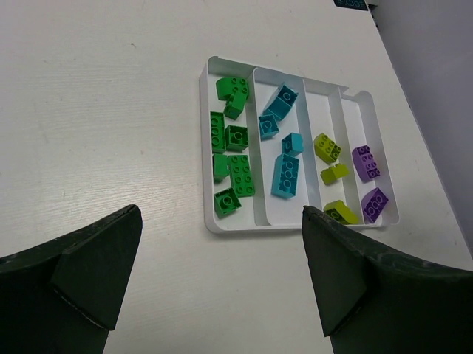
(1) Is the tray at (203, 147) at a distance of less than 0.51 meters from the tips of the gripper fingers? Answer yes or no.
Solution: Yes.
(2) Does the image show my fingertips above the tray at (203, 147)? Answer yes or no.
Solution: No.
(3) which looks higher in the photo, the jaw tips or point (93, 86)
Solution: Point (93, 86).
